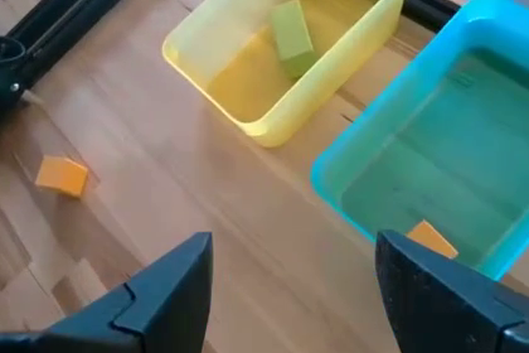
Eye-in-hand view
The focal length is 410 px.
Relative to where the jaws point in the wrist view, the green block is two inches up.
Measured against the claw, the teal bin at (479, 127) lies right.
Ignoring sideways offset, the teal bin is ahead of the fingertips along the approach axis by nine inches.
